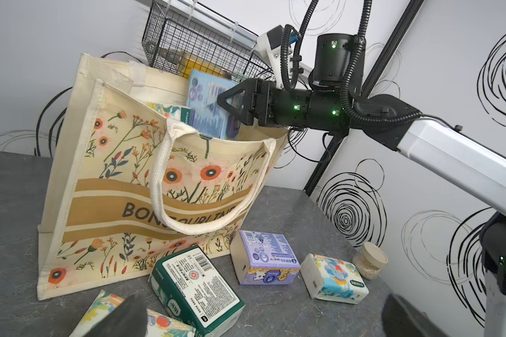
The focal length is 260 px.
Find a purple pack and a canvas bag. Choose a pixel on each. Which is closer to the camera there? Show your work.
Purple pack: at (264, 259), depth ~ 54.4 cm
Canvas bag: at (120, 219), depth ~ 39.1 cm
Comparison: 39.1 < 54.4
Closer: canvas bag
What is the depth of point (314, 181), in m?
1.128
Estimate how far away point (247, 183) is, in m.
0.465
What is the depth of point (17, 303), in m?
0.344
